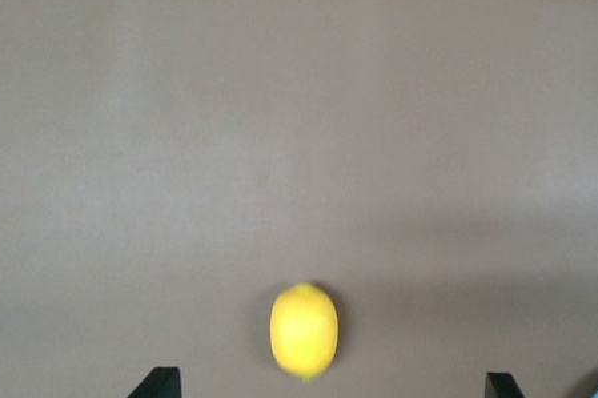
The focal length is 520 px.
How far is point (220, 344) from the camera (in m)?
0.509
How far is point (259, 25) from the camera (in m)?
0.522
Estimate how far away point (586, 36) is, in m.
0.539
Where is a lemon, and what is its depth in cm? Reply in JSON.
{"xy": [304, 320], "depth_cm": 46.0}
